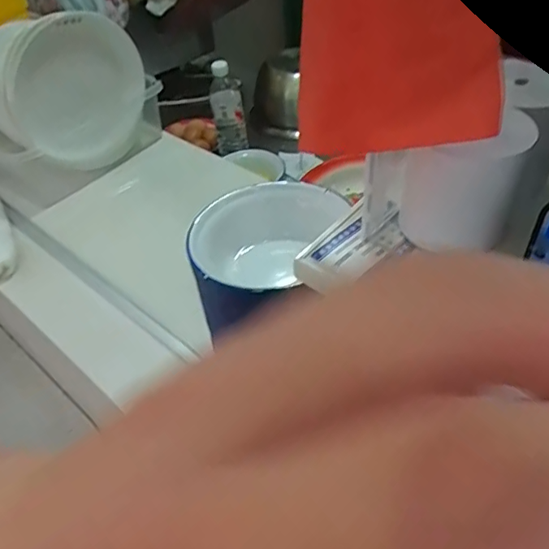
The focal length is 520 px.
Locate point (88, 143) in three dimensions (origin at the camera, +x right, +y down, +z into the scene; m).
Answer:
(-0.302, -0.214, 0.845)

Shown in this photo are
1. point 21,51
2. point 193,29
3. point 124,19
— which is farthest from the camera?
point 193,29

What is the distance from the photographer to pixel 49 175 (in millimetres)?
851

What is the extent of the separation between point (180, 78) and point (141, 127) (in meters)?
0.604

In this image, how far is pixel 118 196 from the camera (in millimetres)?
947

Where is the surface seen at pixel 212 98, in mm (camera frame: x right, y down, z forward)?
(-129, -365, 1078)

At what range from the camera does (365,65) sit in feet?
0.884

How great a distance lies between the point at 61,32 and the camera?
715 mm

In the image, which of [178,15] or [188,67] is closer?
[178,15]

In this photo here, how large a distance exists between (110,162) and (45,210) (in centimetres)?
13.6

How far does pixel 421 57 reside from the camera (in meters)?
0.245

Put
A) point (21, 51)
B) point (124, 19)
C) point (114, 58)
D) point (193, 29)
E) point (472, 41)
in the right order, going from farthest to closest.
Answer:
point (193, 29) > point (124, 19) > point (114, 58) > point (21, 51) > point (472, 41)

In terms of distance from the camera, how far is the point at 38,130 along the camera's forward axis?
2.519 feet

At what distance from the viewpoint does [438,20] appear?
23.2 cm

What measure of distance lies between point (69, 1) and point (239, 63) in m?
0.606

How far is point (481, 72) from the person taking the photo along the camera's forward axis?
231mm

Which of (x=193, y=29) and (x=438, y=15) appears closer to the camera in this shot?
(x=438, y=15)

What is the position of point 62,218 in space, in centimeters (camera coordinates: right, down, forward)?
(-36.5, -9.6, 89.7)

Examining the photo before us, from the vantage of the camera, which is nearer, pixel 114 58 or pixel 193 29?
pixel 114 58

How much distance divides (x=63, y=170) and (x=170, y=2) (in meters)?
0.575

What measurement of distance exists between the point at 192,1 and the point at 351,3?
114.7 centimetres

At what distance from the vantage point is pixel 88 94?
79.1 centimetres

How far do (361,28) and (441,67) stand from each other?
0.048 meters
